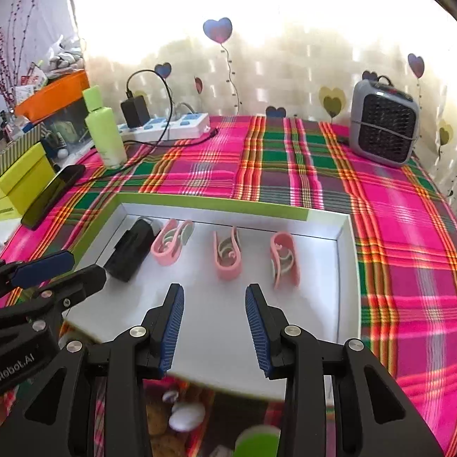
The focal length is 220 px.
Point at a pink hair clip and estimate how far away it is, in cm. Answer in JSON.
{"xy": [172, 238], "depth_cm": 19.8}
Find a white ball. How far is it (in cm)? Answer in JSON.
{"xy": [187, 416], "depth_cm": 9.5}
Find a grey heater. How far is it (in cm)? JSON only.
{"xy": [373, 119], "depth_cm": 21.8}
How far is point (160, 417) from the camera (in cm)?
10.2
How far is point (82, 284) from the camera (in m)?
0.113
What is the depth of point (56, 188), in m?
0.319
